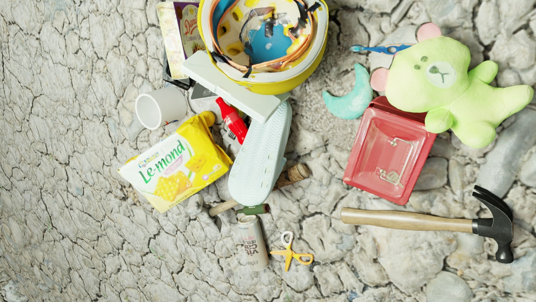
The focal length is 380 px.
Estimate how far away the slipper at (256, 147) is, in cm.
82.4
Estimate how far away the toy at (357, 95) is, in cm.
71.9
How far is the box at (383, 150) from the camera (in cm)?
68.6
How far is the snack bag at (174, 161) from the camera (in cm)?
93.1
